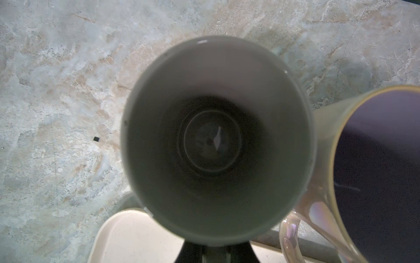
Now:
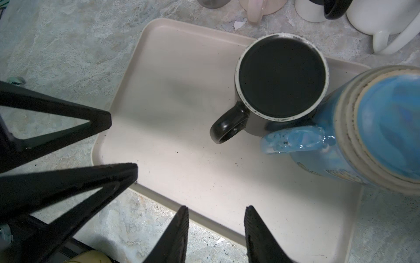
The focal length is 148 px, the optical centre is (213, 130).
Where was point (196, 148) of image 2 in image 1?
out of view
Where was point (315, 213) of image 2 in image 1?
out of view
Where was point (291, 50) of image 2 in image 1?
moved
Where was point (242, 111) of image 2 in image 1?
out of view
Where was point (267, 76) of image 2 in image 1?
out of view
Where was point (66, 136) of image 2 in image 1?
moved
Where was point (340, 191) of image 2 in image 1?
out of view
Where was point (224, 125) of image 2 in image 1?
out of view
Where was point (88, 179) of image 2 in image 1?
moved
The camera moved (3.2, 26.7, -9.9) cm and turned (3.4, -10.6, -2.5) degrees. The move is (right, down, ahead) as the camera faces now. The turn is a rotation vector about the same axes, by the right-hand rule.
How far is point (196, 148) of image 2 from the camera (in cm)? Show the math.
Match in image 1: out of view, so can't triangulate
Depth ≈ 22.9 cm
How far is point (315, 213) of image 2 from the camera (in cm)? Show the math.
Match in image 1: out of view, so can't triangulate
Depth ≈ 19.5 cm
